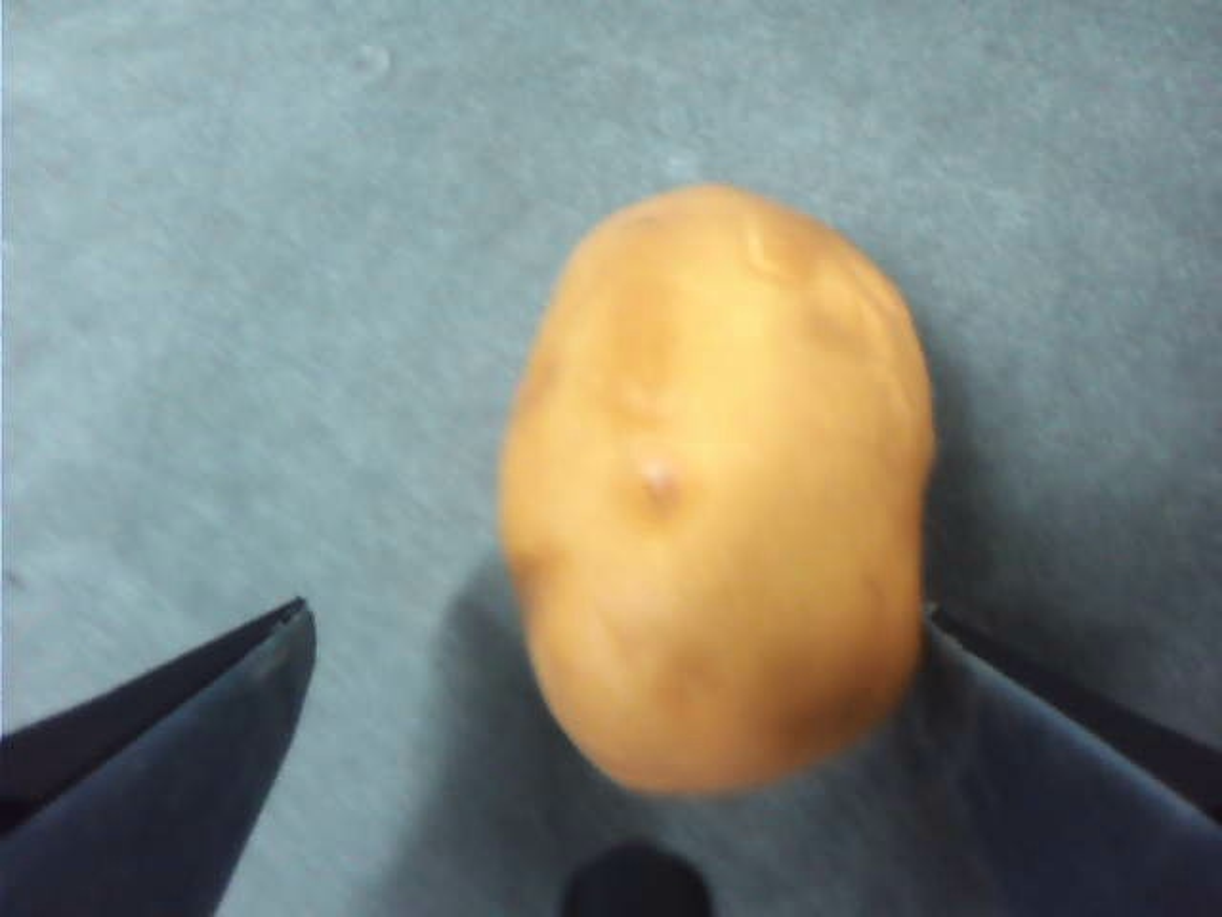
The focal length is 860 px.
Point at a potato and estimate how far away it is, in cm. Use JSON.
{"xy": [718, 453], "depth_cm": 10.1}
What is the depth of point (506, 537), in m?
0.118
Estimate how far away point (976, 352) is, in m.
0.161
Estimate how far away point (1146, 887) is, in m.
0.086
